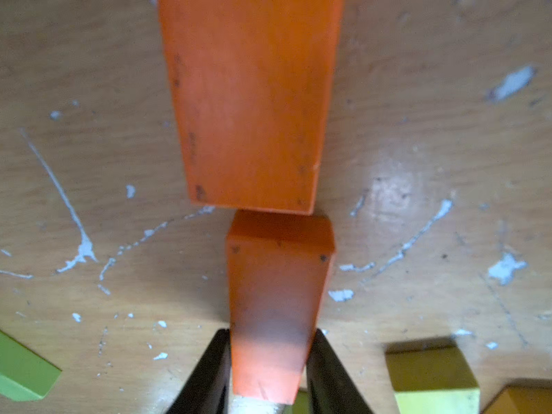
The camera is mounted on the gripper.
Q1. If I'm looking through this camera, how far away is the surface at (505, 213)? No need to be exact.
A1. ~7cm

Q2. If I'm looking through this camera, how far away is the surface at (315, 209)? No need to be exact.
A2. ~7cm

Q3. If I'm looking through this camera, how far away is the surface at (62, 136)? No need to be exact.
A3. ~6cm

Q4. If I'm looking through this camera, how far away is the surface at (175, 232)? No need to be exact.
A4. ~8cm

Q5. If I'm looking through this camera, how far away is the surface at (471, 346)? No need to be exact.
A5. ~10cm

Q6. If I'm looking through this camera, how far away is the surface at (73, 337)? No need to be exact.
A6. ~12cm

